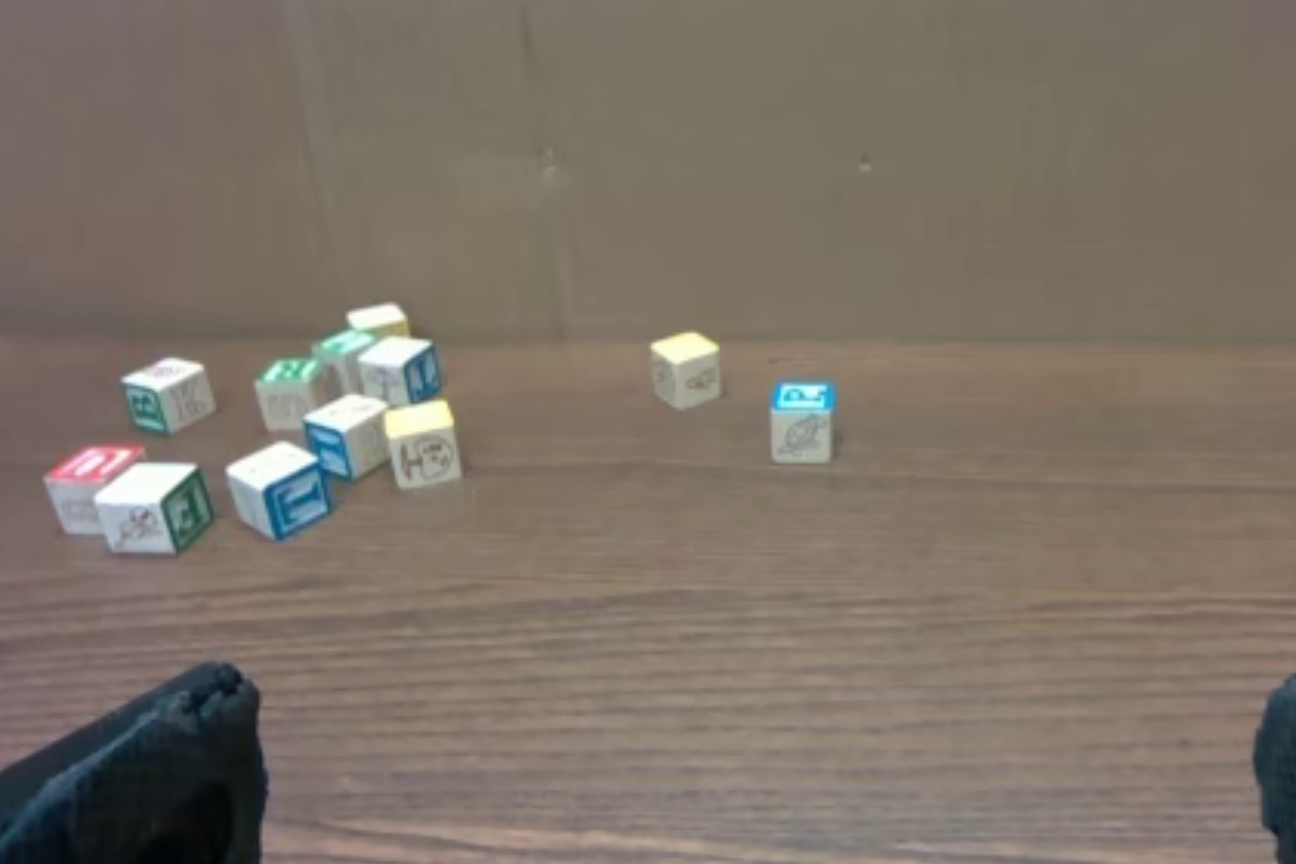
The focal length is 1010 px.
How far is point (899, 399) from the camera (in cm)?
55.8
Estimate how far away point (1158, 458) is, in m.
0.491
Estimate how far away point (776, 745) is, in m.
0.332
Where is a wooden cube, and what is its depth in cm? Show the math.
Pixel: (158, 510)
Endpoints: (155, 464), (155, 553)
Span in the image = 553 − 464 = 89 px
True span ≈ 4.0 cm
Distance from the camera = focal length × true span / span in the image = 1010 × 4.0 / 89 = 45.4 cm
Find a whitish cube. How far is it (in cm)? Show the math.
Pixel: (282, 498)
Endpoints: (260, 450), (300, 530)
Span in the image = √((300 − 260)² + (530 − 450)²) = 89 px
True span ≈ 4.2 cm
Distance from the camera = focal length × true span / span in the image = 1010 × 4.2 / 89 = 47.7 cm
